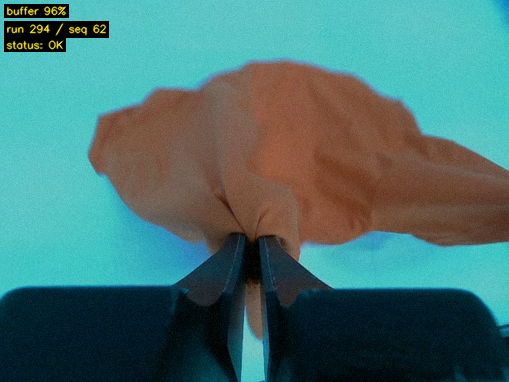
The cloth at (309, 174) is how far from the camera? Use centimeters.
37.0 cm.
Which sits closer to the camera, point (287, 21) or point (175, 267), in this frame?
Point (175, 267).
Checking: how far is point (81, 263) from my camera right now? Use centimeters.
35.5 cm.
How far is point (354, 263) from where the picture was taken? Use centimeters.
40.0 cm.
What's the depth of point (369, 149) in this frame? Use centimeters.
36.1 cm.
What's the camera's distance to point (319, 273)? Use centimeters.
39.2 cm.
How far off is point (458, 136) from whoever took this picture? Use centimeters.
45.6 cm.
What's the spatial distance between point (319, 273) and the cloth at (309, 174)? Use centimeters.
12.5 cm.
